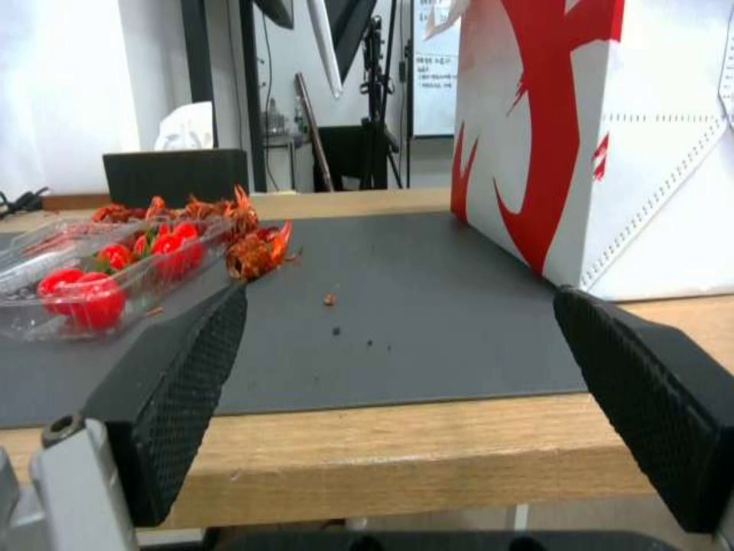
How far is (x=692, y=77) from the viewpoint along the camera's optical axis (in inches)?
9.24

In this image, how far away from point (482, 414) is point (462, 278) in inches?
6.21

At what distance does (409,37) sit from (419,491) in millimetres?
2577

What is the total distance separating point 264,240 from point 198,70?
657 mm

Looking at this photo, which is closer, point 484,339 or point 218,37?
point 484,339

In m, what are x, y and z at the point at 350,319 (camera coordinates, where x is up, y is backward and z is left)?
(-0.022, -0.259, 0.013)

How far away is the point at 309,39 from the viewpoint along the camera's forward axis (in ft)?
8.50

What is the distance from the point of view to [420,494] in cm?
15.1

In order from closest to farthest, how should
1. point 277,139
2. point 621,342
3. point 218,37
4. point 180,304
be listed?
point 621,342 → point 180,304 → point 218,37 → point 277,139

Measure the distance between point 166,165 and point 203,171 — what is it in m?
0.06

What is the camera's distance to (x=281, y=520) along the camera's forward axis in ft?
0.50

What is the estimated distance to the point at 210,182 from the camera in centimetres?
68.3

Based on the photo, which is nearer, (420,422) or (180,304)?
(420,422)

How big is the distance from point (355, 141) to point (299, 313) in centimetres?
248.9

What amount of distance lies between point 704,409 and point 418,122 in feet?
8.48

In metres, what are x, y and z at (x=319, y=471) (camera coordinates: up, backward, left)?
(-0.058, -0.149, 0.020)

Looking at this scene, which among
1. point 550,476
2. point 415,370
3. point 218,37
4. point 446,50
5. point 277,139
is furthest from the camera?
point 446,50

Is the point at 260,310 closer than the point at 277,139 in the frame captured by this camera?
Yes

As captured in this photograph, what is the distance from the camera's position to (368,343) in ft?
0.75

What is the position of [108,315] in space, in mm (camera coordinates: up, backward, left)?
(-19, -251, 180)

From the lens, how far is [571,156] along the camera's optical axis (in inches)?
10.28

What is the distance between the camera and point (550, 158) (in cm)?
28.4

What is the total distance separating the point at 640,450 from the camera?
8.6 centimetres
